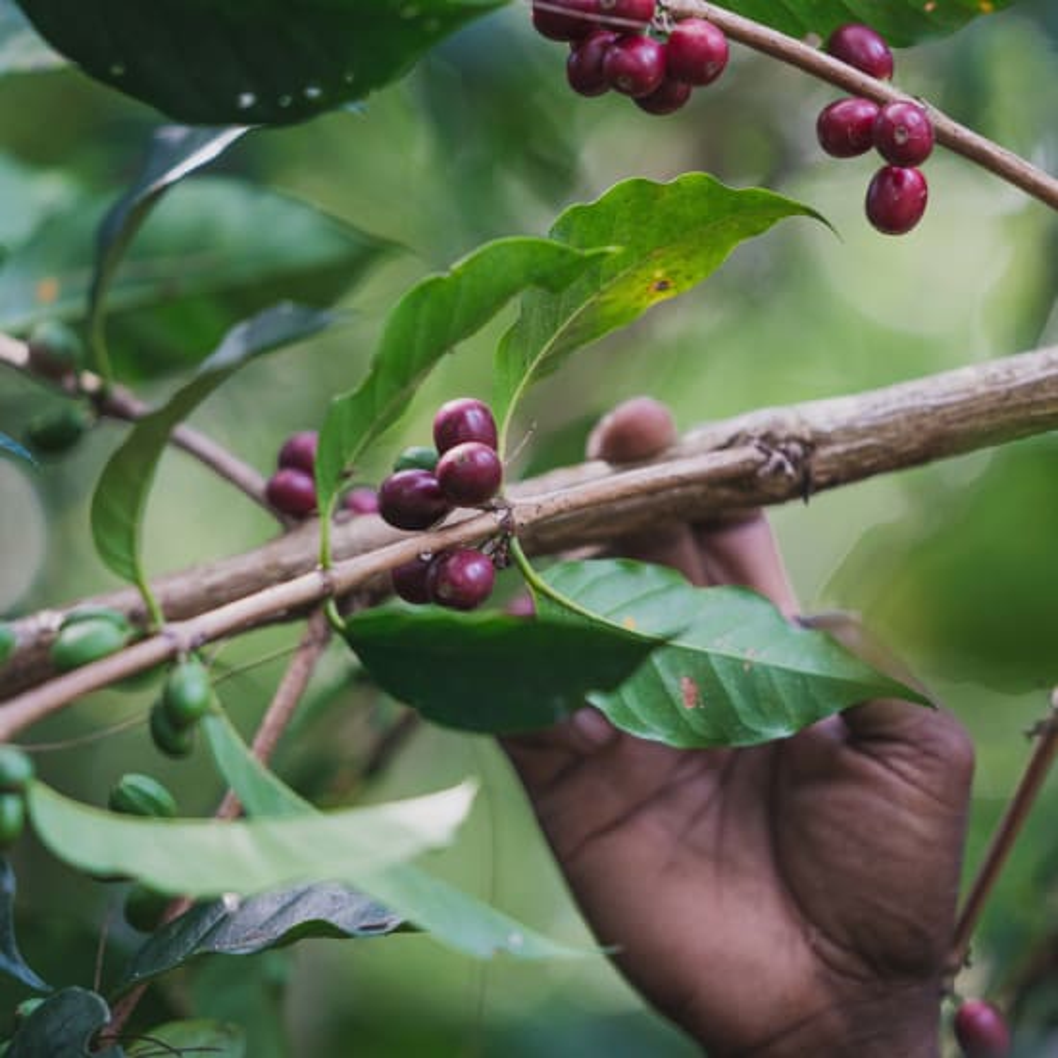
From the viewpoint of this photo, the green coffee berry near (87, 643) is 0.374 metres away.
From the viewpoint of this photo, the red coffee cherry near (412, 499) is 0.410 metres away.
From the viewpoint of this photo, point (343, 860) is 0.314 metres away.
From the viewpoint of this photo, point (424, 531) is 0.421 metres away.
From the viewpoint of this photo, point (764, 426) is 0.489 metres away.
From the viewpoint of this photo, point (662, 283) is 0.424 metres away.
